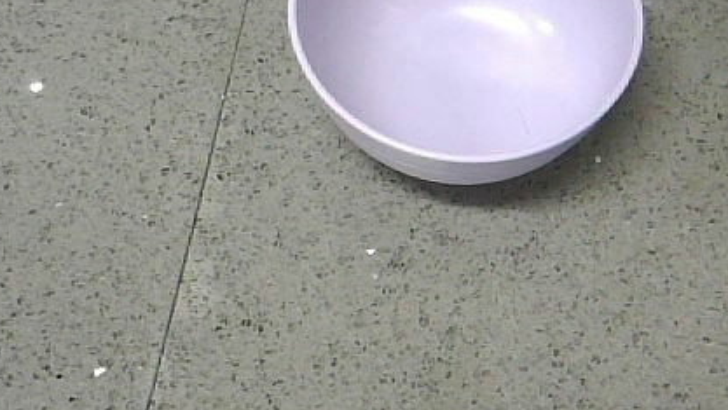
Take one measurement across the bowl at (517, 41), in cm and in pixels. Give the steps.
Physical span ≈ 12.9 cm
Opposite edges: (292, 41), (641, 41)
Span in the image = 641 − 292 = 349 px
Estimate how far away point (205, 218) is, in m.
0.35
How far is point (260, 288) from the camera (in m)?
0.34
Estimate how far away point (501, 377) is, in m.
0.33
